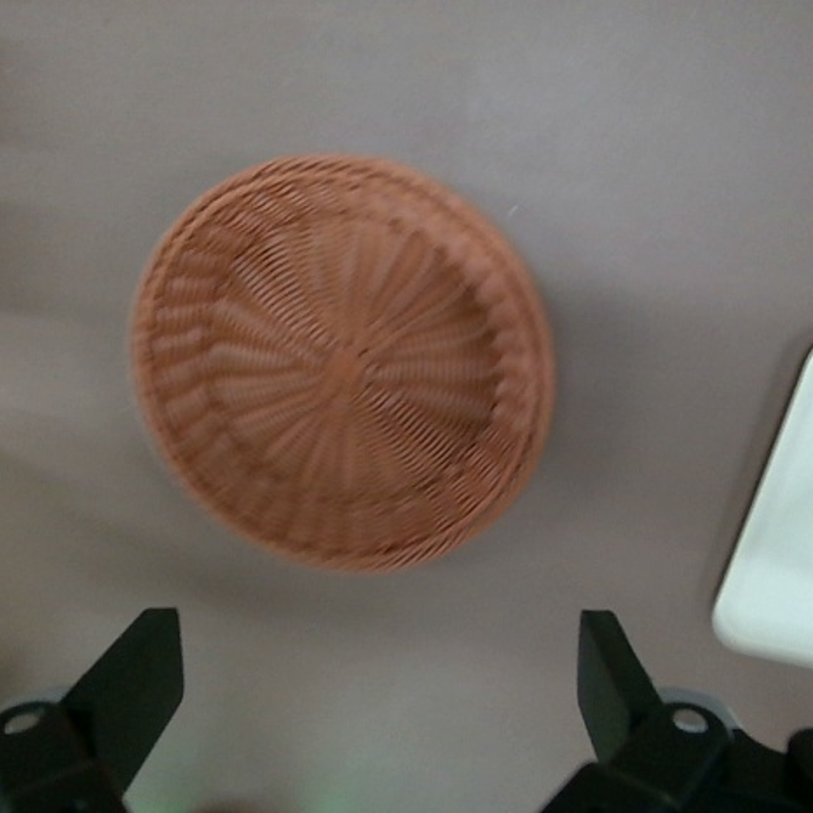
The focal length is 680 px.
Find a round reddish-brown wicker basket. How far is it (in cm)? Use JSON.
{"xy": [344, 367], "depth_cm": 50.5}
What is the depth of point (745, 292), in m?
0.47
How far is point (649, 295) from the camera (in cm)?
47.3
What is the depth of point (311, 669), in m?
0.61
